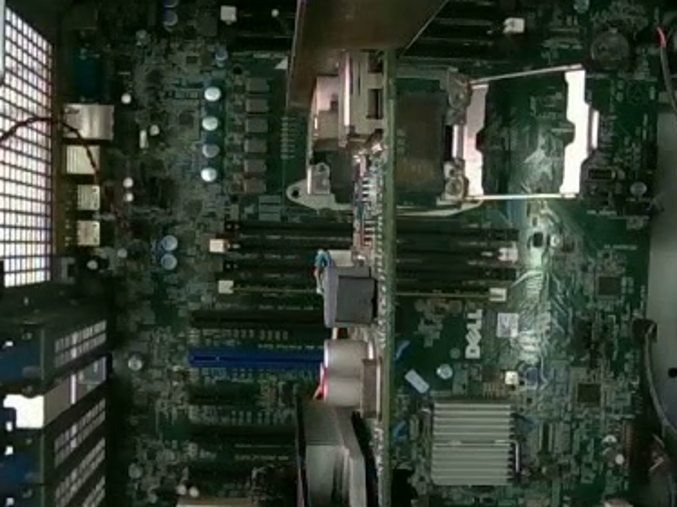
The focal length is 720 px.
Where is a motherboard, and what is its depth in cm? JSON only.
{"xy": [509, 167], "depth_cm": 37.4}
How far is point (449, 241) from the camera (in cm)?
37.4
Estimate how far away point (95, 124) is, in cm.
34.2
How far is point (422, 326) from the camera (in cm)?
37.8
